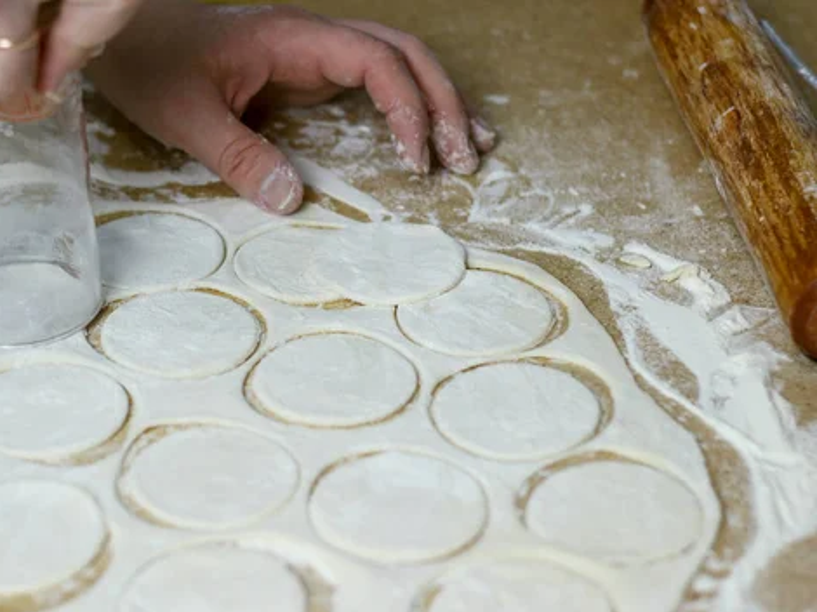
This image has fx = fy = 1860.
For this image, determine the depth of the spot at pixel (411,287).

~31 inches.

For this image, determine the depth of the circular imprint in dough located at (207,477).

~27 inches.

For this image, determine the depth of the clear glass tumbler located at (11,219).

~31 inches.

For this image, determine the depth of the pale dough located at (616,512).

~27 inches.

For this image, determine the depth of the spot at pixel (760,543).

~26 inches.

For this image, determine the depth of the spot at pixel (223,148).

~33 inches.

